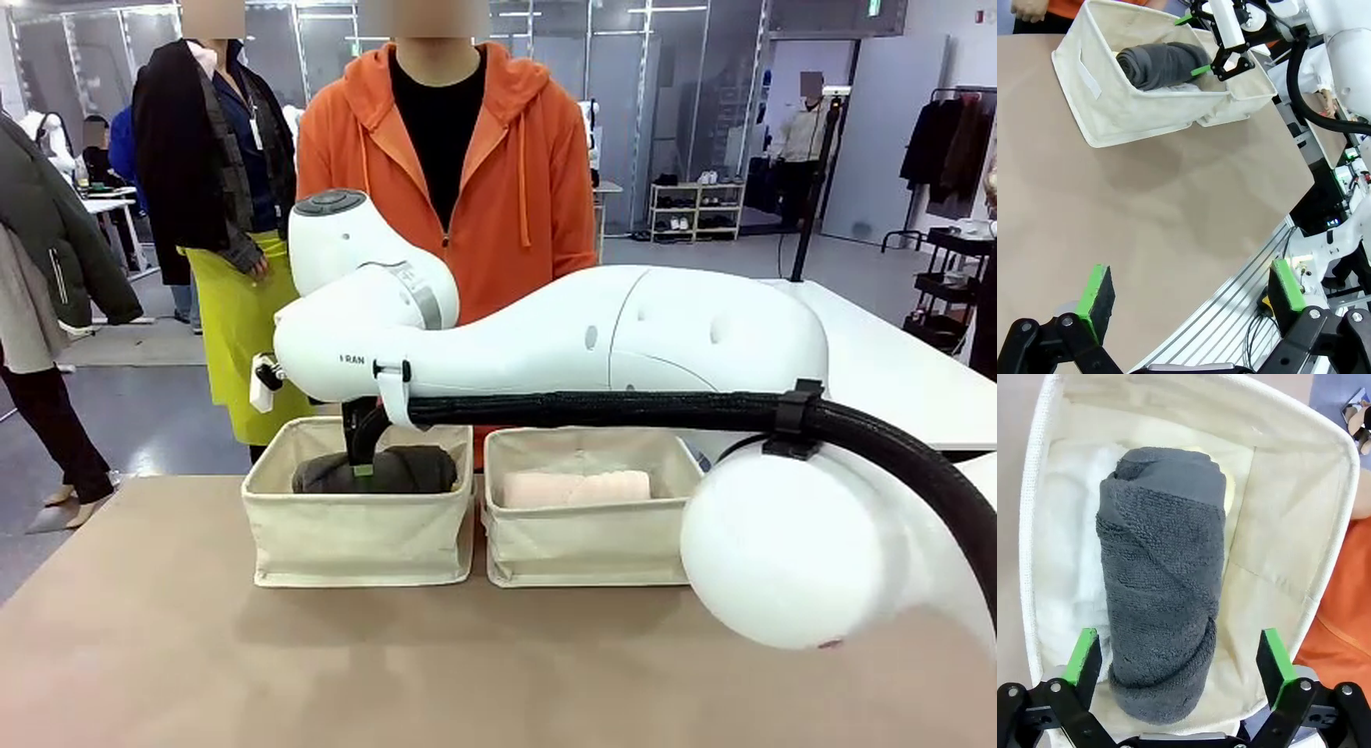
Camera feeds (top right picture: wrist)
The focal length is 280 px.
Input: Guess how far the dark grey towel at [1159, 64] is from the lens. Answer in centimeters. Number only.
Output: 42.2
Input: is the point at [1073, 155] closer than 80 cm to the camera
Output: yes
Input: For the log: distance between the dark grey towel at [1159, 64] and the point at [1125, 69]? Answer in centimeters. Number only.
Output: 5.6
